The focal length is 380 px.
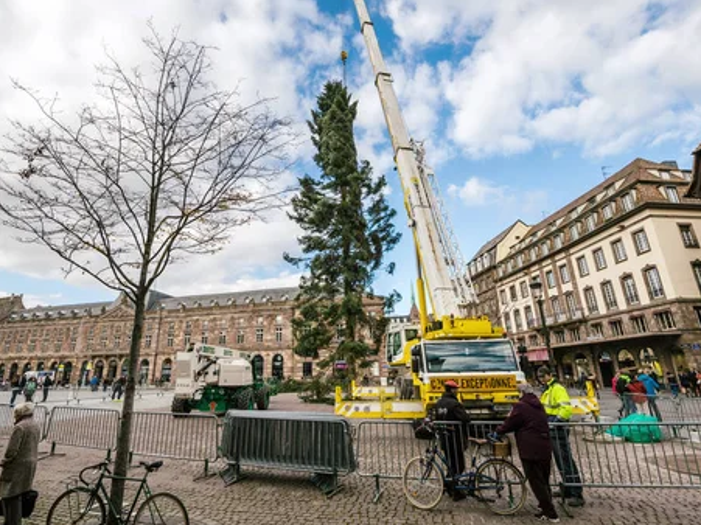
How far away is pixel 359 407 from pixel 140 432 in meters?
5.32

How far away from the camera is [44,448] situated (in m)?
9.30

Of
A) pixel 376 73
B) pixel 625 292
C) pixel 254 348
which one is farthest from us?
pixel 254 348

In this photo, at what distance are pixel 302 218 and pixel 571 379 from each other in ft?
92.8

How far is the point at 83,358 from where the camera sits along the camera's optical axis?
195ft

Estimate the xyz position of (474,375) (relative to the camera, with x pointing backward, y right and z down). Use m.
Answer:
(-9.45, 2.99, 2.71)

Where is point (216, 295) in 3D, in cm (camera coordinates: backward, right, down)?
(-6255, -2252, 548)

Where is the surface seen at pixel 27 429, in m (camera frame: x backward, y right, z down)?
(-4.58, -3.99, 2.05)

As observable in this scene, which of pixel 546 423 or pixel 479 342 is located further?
pixel 479 342

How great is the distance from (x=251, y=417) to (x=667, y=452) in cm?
901

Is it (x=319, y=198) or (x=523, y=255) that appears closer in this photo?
(x=319, y=198)

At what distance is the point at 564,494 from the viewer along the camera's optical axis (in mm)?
5683

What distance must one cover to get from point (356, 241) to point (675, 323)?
2132 centimetres

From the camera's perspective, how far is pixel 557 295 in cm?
3516

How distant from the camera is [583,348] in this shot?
107 feet

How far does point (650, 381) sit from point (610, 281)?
20.8 metres

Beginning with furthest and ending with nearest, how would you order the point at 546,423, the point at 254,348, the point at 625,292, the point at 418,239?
the point at 254,348 → the point at 625,292 → the point at 418,239 → the point at 546,423

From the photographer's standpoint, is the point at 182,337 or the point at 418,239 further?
the point at 182,337

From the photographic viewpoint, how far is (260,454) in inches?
262

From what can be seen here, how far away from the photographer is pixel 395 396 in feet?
44.9

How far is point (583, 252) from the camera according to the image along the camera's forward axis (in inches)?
1271

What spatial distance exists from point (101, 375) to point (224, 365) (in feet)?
180

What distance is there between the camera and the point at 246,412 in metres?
7.14
